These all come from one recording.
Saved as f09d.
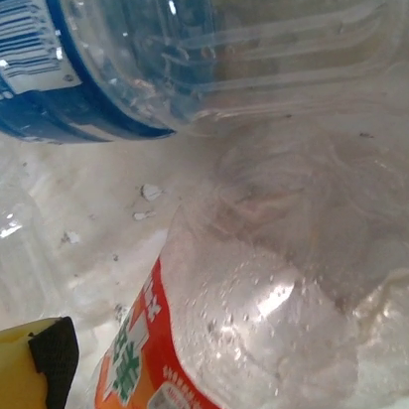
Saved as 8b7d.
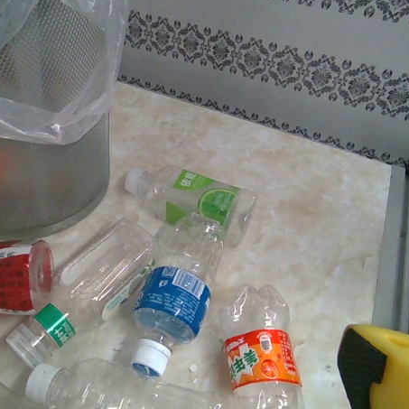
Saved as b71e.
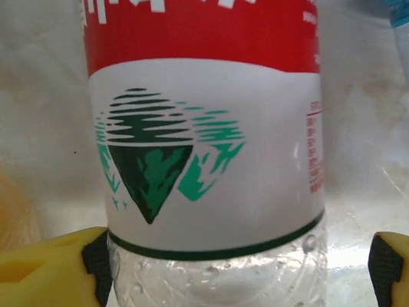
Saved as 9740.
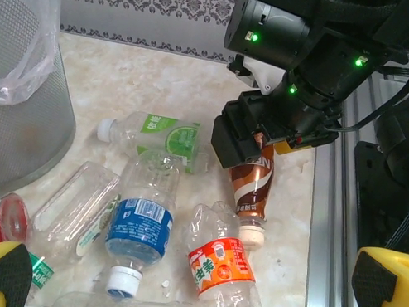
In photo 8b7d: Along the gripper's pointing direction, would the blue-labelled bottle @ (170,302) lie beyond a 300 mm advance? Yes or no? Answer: no
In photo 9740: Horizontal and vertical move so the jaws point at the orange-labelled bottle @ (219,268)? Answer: 27 mm to the right and 165 mm down
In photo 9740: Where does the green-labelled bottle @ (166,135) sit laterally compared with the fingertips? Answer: 32 mm to the left
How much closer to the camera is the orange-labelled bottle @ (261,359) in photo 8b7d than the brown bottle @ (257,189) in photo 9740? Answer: 92 mm
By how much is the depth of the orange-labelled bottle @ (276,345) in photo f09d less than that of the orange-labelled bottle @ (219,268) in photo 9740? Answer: 233 mm
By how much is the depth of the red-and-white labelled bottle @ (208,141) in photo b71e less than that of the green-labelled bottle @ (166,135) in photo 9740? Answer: 353 mm
